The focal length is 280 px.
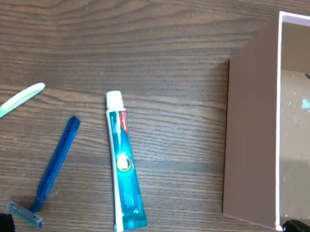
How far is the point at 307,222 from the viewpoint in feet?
0.948

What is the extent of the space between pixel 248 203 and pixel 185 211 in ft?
0.244

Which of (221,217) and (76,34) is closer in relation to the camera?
(221,217)

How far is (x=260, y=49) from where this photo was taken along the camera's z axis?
27.2 centimetres

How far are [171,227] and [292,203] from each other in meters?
0.144

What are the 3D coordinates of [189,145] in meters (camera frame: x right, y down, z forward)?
(0.039, 0.033, 0.316)

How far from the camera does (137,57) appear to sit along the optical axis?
1.083 feet

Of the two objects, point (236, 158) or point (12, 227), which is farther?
point (236, 158)

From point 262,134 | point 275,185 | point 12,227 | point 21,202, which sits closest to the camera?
point 12,227

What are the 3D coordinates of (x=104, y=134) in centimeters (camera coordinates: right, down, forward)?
(-5.5, 2.1, 30.2)

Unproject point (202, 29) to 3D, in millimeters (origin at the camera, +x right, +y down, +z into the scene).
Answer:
(58, -106, 354)

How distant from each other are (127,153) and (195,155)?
8.0cm

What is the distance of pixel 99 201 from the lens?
28.6 cm

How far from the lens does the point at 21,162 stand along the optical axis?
281mm

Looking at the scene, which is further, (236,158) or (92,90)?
(92,90)

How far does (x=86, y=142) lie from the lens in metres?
0.297

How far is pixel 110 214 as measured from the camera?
0.933ft

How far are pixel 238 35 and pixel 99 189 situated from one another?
251 millimetres

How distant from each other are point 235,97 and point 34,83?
22.1 centimetres

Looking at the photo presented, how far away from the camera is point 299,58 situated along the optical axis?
1.080ft

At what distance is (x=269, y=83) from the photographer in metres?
0.247

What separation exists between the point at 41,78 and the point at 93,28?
8.4cm

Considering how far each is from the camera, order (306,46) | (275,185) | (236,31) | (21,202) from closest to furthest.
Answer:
(275,185)
(21,202)
(306,46)
(236,31)
